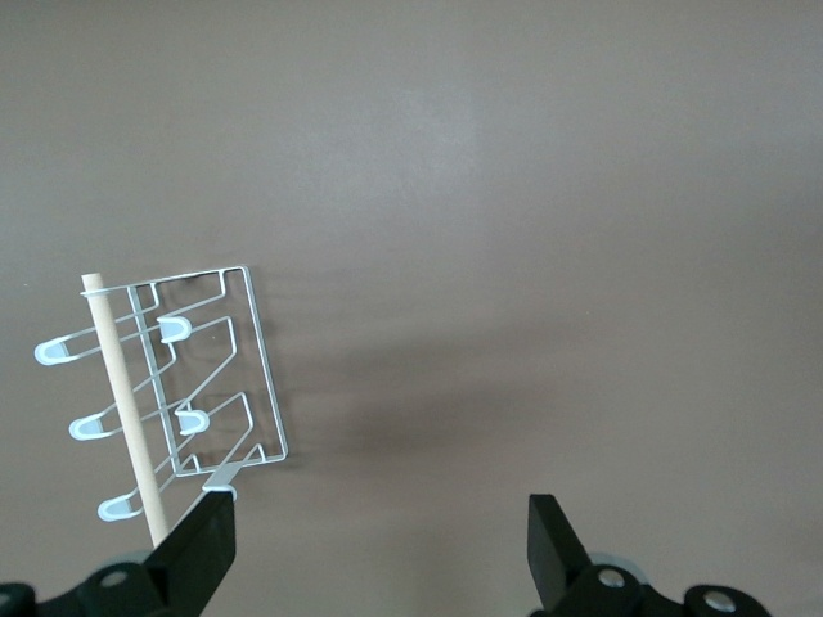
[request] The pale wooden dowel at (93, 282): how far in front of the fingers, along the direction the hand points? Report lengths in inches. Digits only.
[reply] 8.6
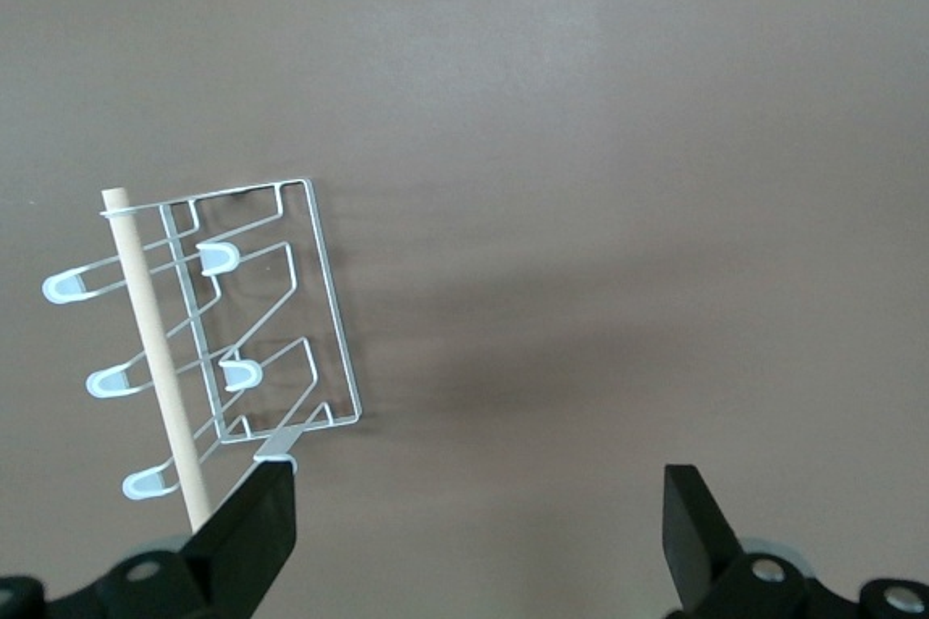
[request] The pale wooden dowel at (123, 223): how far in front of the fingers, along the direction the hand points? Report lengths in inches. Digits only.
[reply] 8.6
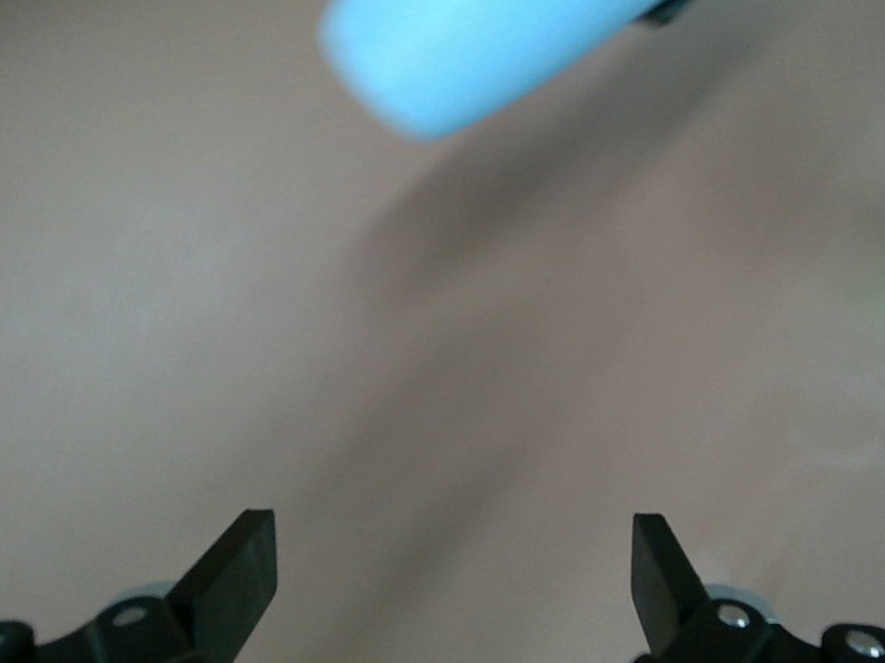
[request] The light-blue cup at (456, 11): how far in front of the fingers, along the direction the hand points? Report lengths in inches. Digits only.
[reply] 3.9
